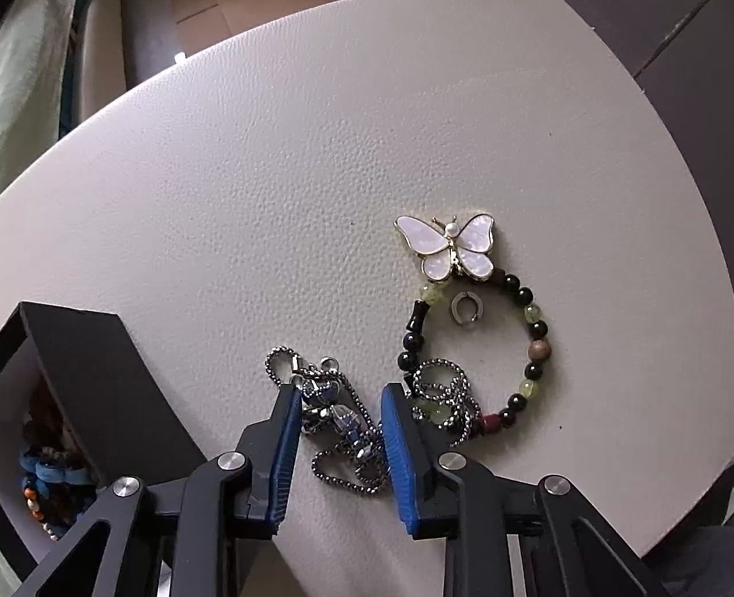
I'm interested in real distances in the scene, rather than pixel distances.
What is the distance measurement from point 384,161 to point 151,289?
11.2cm

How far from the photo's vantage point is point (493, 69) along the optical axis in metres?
0.14

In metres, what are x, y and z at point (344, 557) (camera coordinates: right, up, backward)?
(-0.007, -0.109, -0.120)

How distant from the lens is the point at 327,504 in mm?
123

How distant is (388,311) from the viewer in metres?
0.13

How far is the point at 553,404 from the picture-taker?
130 millimetres

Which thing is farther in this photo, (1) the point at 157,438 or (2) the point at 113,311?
(2) the point at 113,311

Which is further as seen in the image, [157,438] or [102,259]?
[102,259]

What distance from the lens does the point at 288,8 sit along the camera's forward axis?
25.53 inches

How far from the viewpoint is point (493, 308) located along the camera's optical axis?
134 mm

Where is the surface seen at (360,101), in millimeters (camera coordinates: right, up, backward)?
(-1, 88, -141)

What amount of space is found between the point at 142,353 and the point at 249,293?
5.5cm

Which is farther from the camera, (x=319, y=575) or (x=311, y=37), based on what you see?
(x=311, y=37)

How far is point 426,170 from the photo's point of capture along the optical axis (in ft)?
0.45

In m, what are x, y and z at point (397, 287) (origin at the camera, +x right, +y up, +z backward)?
(0.011, 0.004, -0.133)

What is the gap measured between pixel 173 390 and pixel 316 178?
105 millimetres

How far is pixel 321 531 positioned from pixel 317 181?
0.14 m

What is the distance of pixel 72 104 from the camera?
308 millimetres

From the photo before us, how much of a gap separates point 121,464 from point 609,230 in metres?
0.21

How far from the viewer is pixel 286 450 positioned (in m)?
0.09

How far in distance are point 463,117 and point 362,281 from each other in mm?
89
